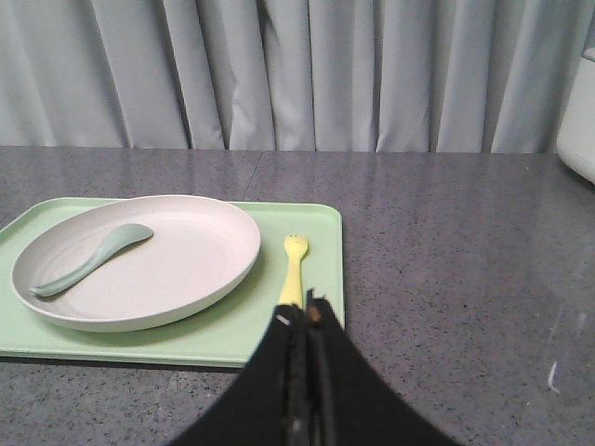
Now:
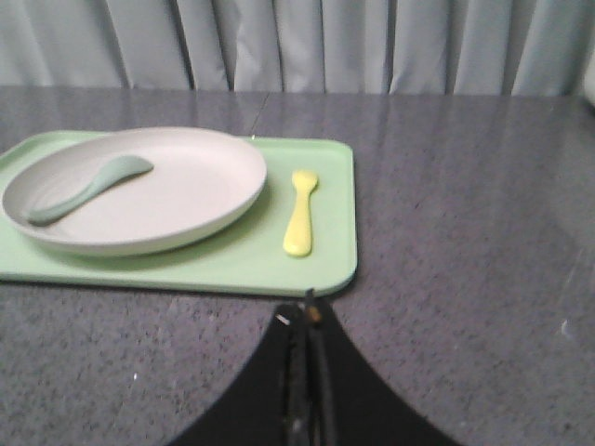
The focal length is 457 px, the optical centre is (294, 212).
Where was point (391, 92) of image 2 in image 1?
[378, 150]
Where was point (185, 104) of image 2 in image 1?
[183, 164]
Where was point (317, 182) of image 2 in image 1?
[308, 248]
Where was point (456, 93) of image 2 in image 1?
[438, 151]
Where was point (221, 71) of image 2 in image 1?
[218, 131]
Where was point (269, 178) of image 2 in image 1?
[262, 244]
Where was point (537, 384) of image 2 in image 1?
out of view
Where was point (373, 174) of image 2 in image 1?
[360, 238]
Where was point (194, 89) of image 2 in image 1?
[192, 149]
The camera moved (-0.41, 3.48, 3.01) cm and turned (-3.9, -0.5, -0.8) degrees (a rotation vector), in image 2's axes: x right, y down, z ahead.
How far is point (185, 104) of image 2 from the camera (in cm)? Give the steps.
In image 1: (183, 164)
Lens distortion: small
Without the rotation = (183, 164) rotated by (3.9, 0.5, 0.8) degrees = (187, 131)
Parallax in y = 131 - 104 = 27 px
Pixels from centre = 131 - 212 = -81 px
Depth = (focal length * move down - pixels from centre * move ahead) / parallax = (457 * 3.48 - (-81) * 3.01) / 27 = (1590.36 - (-243.81)) / 27 = 1834.17 / 27 = 67.9 cm
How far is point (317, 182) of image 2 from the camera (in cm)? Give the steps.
In image 1: (308, 248)
Lens distortion: small
Without the rotation = (308, 248) rotated by (3.9, 0.5, 0.8) degrees = (312, 217)
Parallax in y = 217 - 182 = 35 px
Pixels from centre = 217 - 212 = 5 px
Depth = (focal length * move down - pixels from centre * move ahead) / parallax = (457 * 3.48 - 5 * 3.01) / 35 = (1590.36 - 15.05) / 35 = 1575.31 / 35 = 45.0 cm
